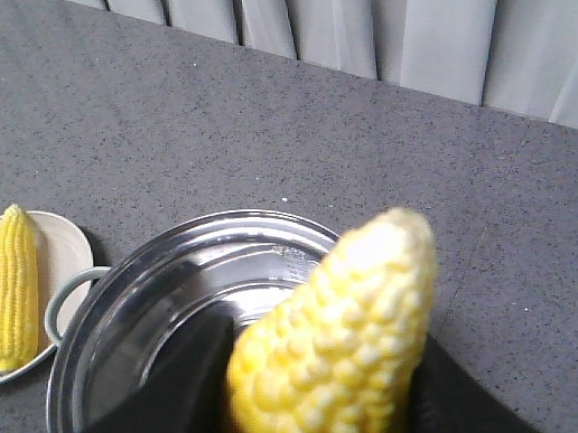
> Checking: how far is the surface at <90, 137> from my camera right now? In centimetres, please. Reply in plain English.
The surface at <90, 137> sits about 72.2 centimeters away.
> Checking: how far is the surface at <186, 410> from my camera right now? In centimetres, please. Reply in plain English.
The surface at <186, 410> sits about 8.1 centimeters away.
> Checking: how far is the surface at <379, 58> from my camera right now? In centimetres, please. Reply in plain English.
The surface at <379, 58> sits about 70.6 centimeters away.
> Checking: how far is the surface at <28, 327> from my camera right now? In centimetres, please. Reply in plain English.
The surface at <28, 327> sits about 53.5 centimeters away.
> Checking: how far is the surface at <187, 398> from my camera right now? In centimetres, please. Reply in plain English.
The surface at <187, 398> sits about 8.4 centimeters away.
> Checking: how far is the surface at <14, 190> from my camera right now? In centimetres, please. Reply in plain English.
The surface at <14, 190> sits about 69.0 centimeters away.
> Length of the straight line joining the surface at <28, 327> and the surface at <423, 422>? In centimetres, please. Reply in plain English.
I get 52.4 centimeters.
